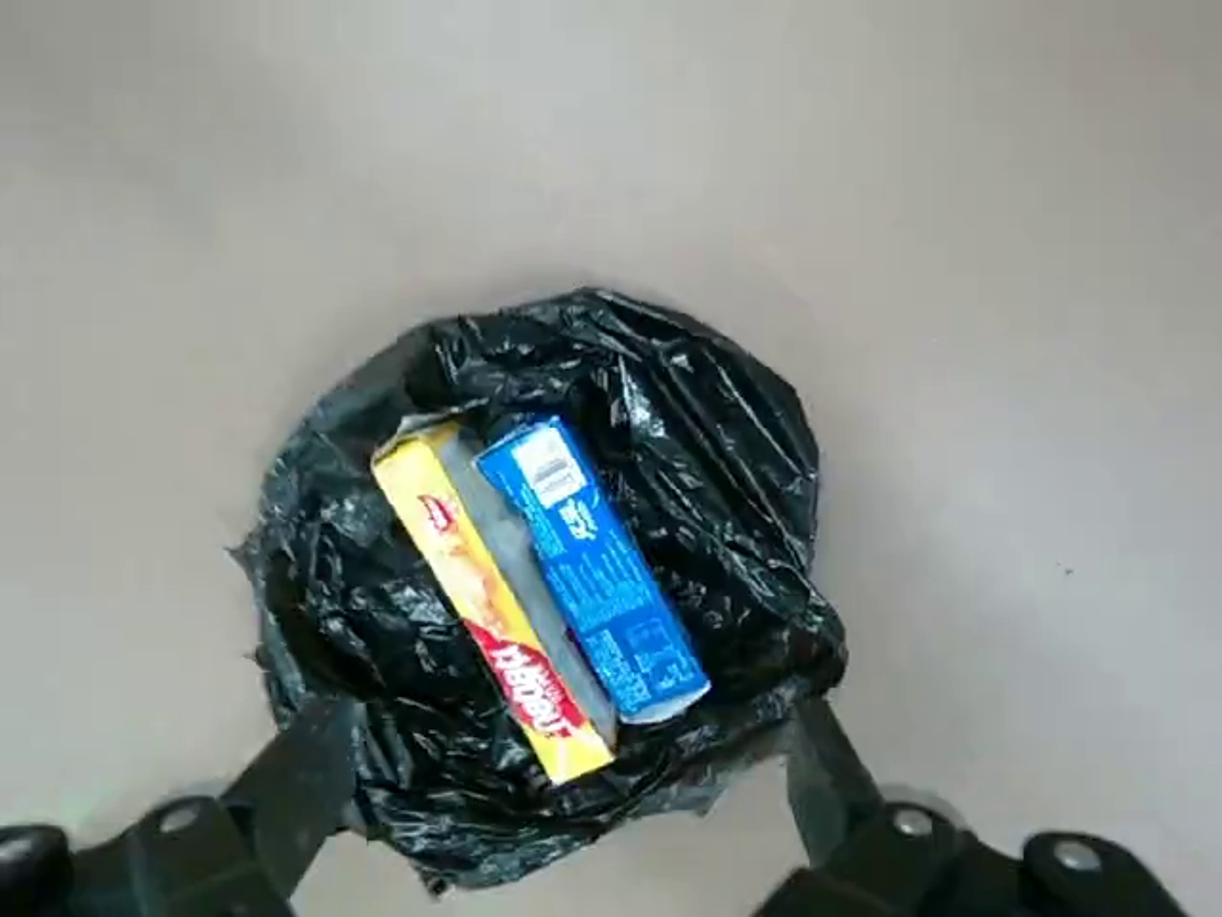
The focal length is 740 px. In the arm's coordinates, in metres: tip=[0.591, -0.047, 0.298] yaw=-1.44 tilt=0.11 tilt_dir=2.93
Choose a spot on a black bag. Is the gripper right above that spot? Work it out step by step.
Black bag: at (697, 438)
Going straight down, the gripper lands at: (625, 451)
Gap right in the picture ≈ 0.039 m
Gap up in the picture ≈ 0.009 m
Picture right, in the arm's axes = (cos(yaw), sin(yaw)) = (cos(-1.44), sin(-1.44)) = (0.130, -0.991)
Picture up, in the arm's axes = (-sin(yaw), cos(yaw)) = (0.991, 0.130)
Move = gap right × picture right + gap up × picture up = 0.039 × (0.130, -0.991) + 0.009 × (0.991, 0.130) = (0.014, -0.037) m
Goal = tip + move = (0.591, -0.047) + (0.014, -0.037) = (0.605, -0.084) m
Distance to move = √(0.014² + (-0.037)²) = 0.040 m
Lined up (within 0.02 m)? 0.040 ≥ 0.02, so no
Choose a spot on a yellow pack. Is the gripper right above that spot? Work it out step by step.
Yellow pack: at (409, 467)
Going straight down, the gripper lands at: (625, 451)
Gap right in the picture ≈ -0.104 m
Gap up in the picture ≈ 0.003 m
Picture right, in the arm's axes = (cos(yaw), sin(yaw)) = (cos(-1.44), sin(-1.44)) = (0.130, -0.991)
Picture up, in the arm's axes = (-sin(yaw), cos(yaw)) = (0.991, 0.130)
Move = gap right × picture right + gap up × picture up = -0.104 × (0.130, -0.991) + 0.003 × (0.991, 0.130) = (-0.011, 0.103) m
Goal = tip + move = (0.591, -0.047) + (-0.011, 0.103) = (0.580, 0.056) m
Distance to move = √((-0.011)² + 0.103²) = 0.104 m
Lined up (within 0.02 m)? 0.104 ≥ 0.02, so no
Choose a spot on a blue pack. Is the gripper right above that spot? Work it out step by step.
Blue pack: at (613, 602)
Going straight down, the gripper lands at: (625, 451)
Gap right in the picture ≈ -0.006 m
Gap up in the picture ≈ -0.080 m
Picture right, in the arm's axes = (cos(yaw), sin(yaw)) = (cos(-1.44), sin(-1.44)) = (0.130, -0.991)
Picture up, in the arm's axes = (-sin(yaw), cos(yaw)) = (0.991, 0.130)
Move = gap right × picture right + gap up × picture up = -0.006 × (0.130, -0.991) + (-0.080) × (0.991, 0.130) = (-0.080, -0.004) m
Goal = tip + move = (0.591, -0.047) + (-0.080, -0.004) = (0.511, -0.051) m
Distance to move = √((-0.080)² + (-0.004)²) = 0.080 m
Lined up (within 0.02 m)? 0.080 ≥ 0.02, so no
